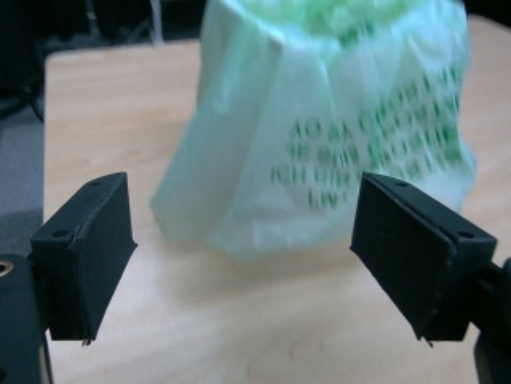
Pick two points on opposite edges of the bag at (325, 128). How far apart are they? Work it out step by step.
Actual size ≈ 14.4 cm
Opposite edges: (187, 128), (455, 128)
Size in the image = 455 − 187 = 268 px
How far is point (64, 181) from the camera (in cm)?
31.5
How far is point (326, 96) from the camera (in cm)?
16.5
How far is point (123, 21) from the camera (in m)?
2.064
